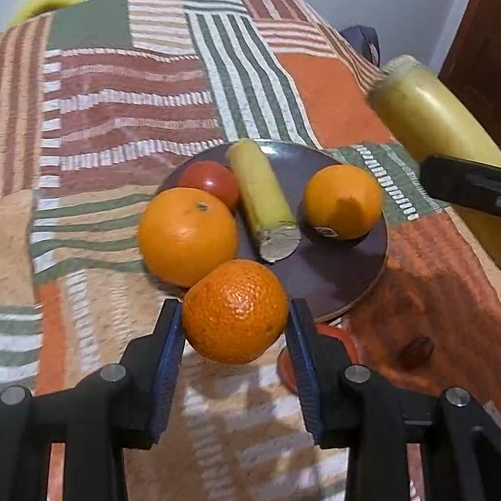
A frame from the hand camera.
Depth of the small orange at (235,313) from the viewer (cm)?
Looks like 10 cm.
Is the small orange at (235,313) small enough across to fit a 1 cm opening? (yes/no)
no
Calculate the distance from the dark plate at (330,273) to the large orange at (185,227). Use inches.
roughly 5 in
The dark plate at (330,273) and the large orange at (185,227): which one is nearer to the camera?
It looks like the large orange is nearer.
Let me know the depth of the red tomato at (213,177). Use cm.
Estimated at 26 cm.
